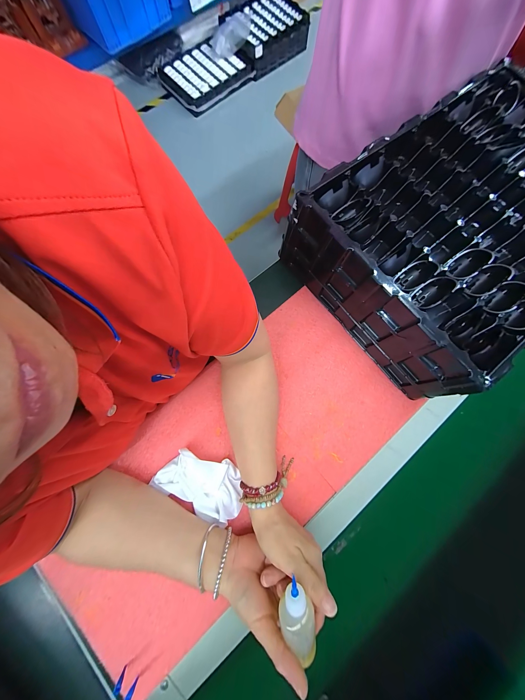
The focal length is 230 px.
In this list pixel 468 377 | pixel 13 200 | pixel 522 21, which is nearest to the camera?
pixel 13 200

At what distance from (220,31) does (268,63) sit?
289 mm

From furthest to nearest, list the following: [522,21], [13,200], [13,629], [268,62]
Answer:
[268,62]
[522,21]
[13,629]
[13,200]

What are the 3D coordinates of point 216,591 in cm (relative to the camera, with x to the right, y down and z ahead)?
(-5.2, 27.4, 25.7)

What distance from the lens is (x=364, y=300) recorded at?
1.016 ft

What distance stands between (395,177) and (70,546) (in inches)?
25.29

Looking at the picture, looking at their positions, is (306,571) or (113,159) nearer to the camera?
(113,159)

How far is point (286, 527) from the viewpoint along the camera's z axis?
264mm

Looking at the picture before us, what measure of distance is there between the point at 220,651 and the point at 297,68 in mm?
2552

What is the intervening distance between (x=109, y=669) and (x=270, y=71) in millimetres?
2336

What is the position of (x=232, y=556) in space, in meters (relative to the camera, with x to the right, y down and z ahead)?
(-0.035, 0.247, 0.271)

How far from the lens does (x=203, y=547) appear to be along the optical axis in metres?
0.280

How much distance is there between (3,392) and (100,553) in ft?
1.064

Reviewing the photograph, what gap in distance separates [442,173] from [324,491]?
51.6 cm

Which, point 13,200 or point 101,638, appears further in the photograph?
point 101,638

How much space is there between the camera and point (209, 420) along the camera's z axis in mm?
348

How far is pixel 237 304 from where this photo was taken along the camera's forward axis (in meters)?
0.211

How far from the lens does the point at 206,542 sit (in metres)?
0.284

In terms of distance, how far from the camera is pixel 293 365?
37.0 centimetres

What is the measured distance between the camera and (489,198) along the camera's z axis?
0.327 metres

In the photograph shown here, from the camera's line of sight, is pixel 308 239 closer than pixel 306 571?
No

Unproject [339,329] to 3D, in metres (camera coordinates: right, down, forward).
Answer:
(0.130, -0.035, 0.385)

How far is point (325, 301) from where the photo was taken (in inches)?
15.28
